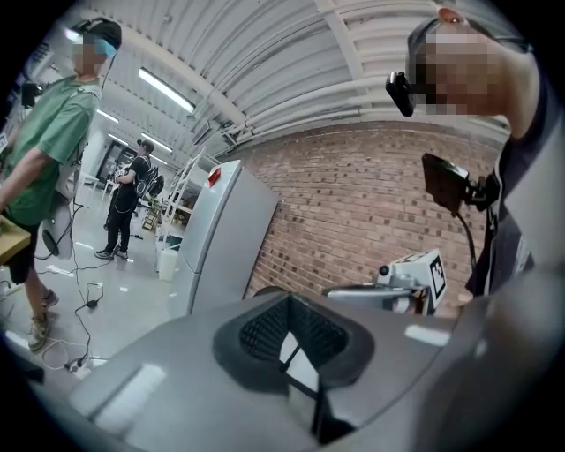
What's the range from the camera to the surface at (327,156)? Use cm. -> It's about 121.2 cm away.
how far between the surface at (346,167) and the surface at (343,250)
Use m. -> Straight line: 0.722 m.
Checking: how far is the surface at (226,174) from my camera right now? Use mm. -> That's 899 mm.
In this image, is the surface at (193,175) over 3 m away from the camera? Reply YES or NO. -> NO
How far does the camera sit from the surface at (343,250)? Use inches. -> Close to 34.8 in.
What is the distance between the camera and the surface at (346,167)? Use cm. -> Roughly 106.2 cm from the viewpoint.
